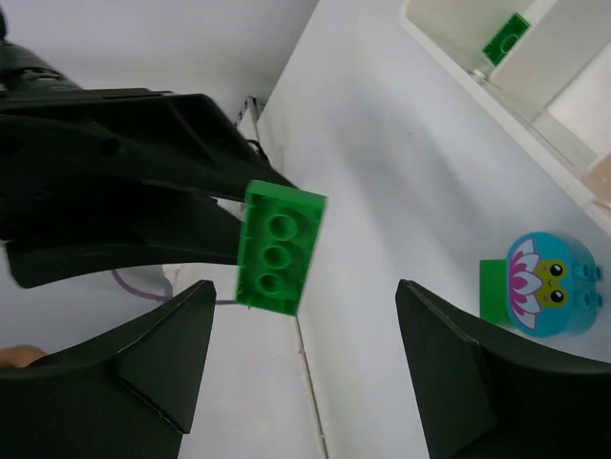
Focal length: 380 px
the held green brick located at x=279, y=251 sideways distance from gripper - left by 1.1 cm
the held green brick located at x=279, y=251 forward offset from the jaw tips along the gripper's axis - 2.1 cm
